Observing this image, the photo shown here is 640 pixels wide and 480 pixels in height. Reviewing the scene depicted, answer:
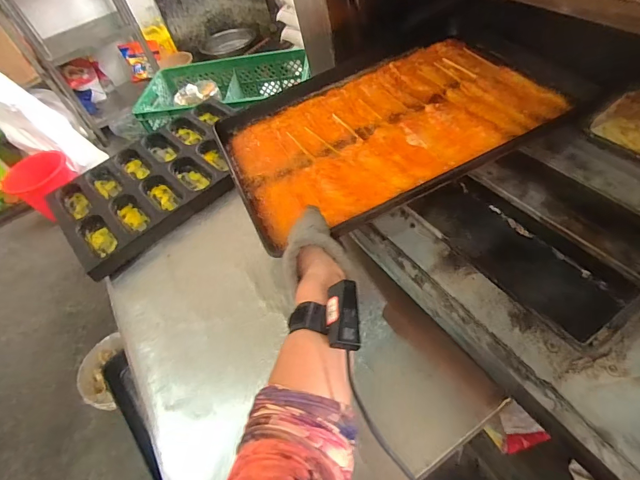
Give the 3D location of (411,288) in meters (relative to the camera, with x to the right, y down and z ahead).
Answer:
(0.131, 0.070, 0.545)

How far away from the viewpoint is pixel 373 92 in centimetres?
79.0

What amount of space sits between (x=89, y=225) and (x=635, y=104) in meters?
1.25

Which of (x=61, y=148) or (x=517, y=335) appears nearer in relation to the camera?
(x=517, y=335)

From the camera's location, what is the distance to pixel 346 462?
35.3 cm

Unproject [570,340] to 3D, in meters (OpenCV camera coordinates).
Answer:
(0.299, 0.119, 0.450)

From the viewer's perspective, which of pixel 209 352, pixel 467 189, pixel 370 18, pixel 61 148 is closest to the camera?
pixel 467 189

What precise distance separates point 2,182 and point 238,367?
2.33 metres

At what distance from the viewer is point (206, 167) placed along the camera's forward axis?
41.85 inches

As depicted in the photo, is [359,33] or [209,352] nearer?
[209,352]

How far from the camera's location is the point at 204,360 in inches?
28.95

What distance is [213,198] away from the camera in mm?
1012

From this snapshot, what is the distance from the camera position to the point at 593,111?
24.03 inches

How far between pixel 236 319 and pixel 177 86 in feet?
4.16

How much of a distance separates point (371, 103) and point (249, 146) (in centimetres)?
26.2

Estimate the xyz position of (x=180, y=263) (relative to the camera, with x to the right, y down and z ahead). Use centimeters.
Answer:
(-33.8, 5.5, 91.2)

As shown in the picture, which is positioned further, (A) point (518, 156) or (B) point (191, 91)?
(B) point (191, 91)

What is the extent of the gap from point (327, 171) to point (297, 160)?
7.8cm

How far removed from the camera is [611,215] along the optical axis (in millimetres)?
529

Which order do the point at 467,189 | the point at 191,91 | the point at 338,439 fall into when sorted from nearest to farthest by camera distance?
the point at 338,439
the point at 467,189
the point at 191,91

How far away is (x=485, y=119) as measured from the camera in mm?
664

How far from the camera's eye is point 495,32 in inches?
32.58

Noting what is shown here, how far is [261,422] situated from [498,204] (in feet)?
1.67
